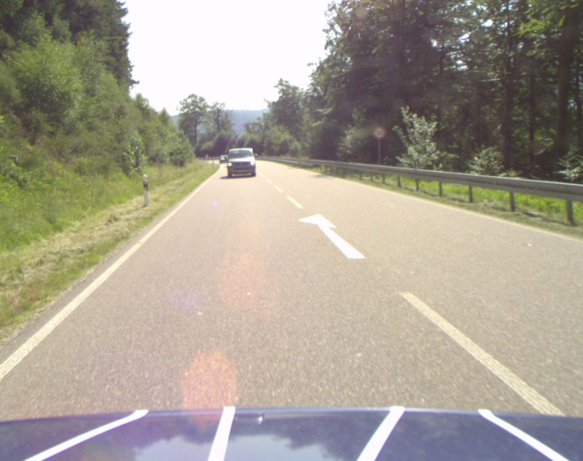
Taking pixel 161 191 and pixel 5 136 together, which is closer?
pixel 5 136

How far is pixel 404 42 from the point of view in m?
45.6

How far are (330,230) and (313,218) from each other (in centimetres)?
191

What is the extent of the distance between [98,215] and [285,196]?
680cm

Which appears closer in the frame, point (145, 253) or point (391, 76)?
point (145, 253)

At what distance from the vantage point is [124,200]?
17.1 metres

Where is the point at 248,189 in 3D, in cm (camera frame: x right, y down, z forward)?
(-206, -186, 2208)

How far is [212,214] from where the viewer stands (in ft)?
45.7

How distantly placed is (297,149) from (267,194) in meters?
52.7

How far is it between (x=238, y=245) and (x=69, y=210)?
6.77 metres

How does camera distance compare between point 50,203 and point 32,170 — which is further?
point 32,170

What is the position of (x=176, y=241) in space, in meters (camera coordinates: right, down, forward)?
(-2.33, 0.21, 9.72)

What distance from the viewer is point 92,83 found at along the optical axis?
29613 millimetres

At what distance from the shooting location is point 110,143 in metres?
27.2

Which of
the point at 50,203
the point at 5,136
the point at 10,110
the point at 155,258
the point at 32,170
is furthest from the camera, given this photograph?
the point at 10,110

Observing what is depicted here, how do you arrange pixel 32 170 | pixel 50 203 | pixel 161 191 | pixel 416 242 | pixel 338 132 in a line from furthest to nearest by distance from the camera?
pixel 338 132, pixel 161 191, pixel 32 170, pixel 50 203, pixel 416 242

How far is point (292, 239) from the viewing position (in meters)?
9.60

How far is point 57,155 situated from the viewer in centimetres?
1858

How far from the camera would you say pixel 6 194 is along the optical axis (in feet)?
43.3

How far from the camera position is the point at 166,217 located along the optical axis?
13517mm

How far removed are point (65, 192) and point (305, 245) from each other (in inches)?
424

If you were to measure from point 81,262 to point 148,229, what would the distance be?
373cm

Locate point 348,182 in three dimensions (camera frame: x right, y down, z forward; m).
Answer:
(2.52, -2.36, 24.12)
